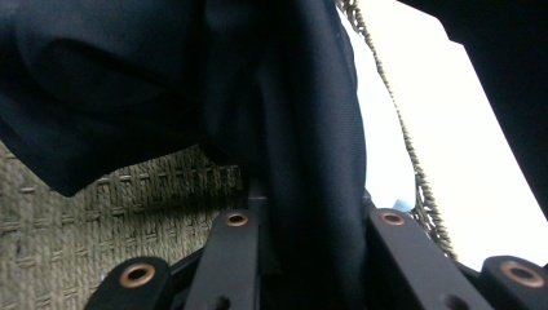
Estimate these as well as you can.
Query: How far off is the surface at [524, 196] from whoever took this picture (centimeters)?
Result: It's about 59.8 cm away.
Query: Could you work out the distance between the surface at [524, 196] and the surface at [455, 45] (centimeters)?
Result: I get 38.5 cm.
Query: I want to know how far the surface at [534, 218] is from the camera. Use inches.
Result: That's 23.0 in.
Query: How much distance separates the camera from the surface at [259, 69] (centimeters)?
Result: It's about 8.3 cm away.
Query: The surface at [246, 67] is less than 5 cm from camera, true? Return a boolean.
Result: False
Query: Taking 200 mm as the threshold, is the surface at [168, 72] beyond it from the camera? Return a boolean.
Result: False
